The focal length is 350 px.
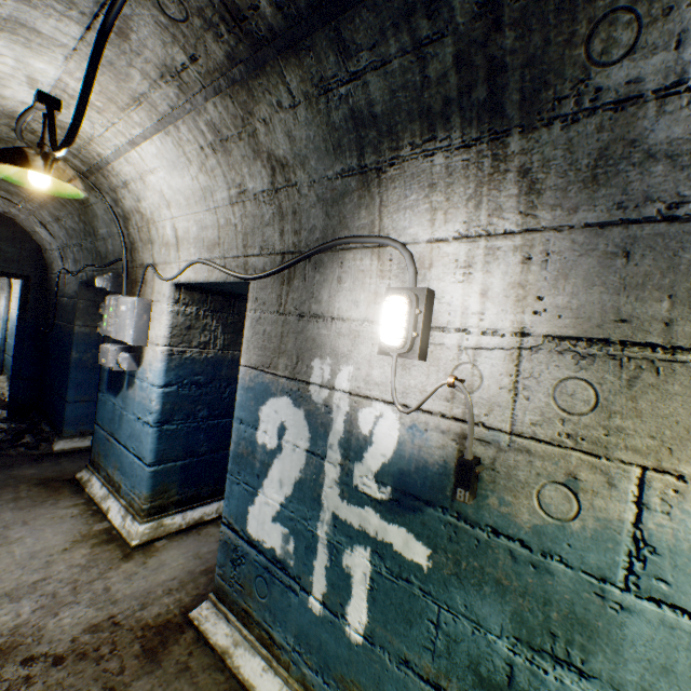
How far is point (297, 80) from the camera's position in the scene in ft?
4.73

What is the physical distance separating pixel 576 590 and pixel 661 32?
4.93 feet

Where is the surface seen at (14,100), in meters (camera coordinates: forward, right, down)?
(2.17, -2.08, -1.53)

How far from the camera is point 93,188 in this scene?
2975 millimetres

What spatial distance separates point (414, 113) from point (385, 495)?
148cm

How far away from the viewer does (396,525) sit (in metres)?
1.39

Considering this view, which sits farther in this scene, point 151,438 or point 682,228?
point 151,438

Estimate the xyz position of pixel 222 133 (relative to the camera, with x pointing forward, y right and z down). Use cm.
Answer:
(186, -66, -114)

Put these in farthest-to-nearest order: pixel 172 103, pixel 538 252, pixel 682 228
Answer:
pixel 172 103
pixel 538 252
pixel 682 228

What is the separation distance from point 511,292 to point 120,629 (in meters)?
2.75

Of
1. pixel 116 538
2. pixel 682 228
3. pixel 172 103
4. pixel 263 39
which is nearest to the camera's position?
pixel 682 228

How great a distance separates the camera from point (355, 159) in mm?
1494

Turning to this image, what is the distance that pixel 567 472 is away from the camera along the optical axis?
3.42 ft

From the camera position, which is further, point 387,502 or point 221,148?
point 221,148

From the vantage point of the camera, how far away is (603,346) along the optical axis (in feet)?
3.31

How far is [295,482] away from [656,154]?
1.83 m

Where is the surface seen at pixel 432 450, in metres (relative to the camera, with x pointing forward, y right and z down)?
(1.31, 0.33, 0.40)

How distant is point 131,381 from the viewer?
3.16 meters

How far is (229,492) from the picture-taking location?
6.91ft

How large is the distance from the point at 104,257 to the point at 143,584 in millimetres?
3166

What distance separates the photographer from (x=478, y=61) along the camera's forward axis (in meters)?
1.08

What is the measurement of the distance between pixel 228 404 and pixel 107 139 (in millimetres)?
2262

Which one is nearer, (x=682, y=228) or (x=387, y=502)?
(x=682, y=228)
